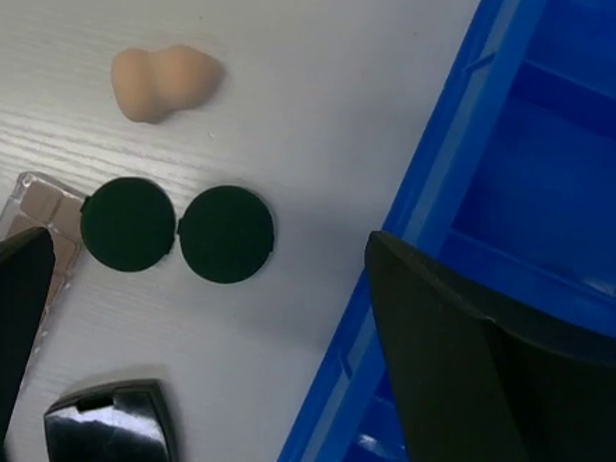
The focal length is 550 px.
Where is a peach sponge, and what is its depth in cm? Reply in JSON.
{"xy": [164, 81], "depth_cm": 28.7}
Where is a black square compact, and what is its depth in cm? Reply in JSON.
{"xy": [112, 441], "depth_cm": 29.6}
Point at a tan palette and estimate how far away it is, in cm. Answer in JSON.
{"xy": [35, 207], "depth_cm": 30.8}
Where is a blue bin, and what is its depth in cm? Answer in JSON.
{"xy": [552, 119], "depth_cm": 29.5}
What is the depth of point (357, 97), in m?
0.306
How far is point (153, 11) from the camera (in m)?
0.314
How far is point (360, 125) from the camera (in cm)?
30.6
